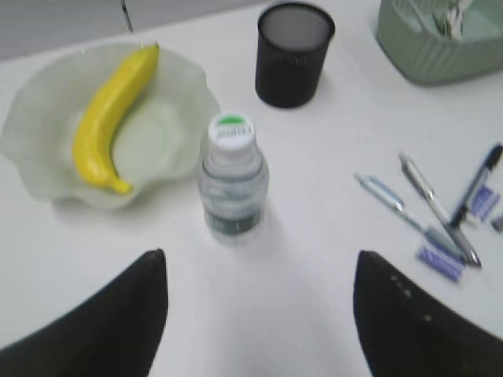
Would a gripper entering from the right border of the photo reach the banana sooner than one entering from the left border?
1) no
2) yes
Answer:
1) no
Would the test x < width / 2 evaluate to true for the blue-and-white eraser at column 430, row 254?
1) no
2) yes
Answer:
1) no
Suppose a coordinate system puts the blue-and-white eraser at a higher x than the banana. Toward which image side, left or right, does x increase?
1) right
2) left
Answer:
1) right
